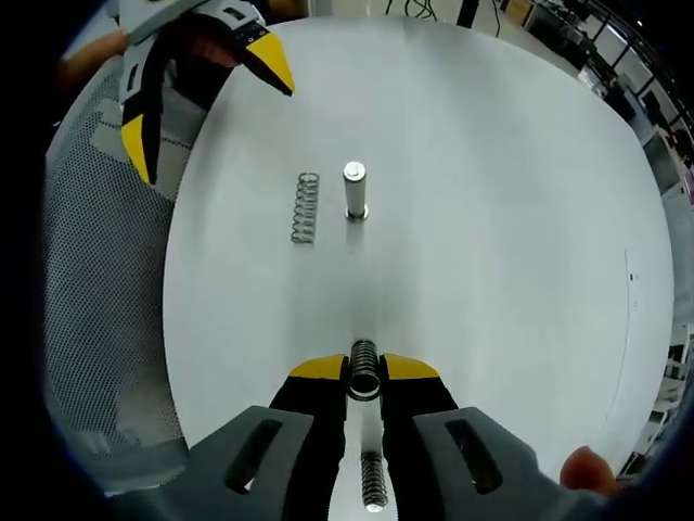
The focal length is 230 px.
In this image, the depth of pixel column 183, row 286 is roughly 155 mm.
Checking pixel column 420, row 148 against the spring at column 364, row 386, the farther from the camera turns out to be pixel column 420, row 148.
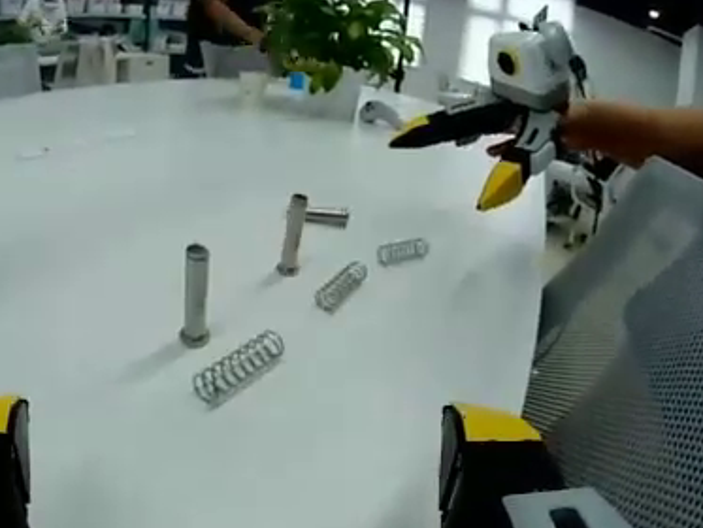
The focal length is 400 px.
In this image, the depth of the plant at column 338, row 38 is roughly 763 mm.
Checking pixel column 566, row 70 against pixel column 283, row 485, the farther from the camera turns out to be pixel column 566, row 70.
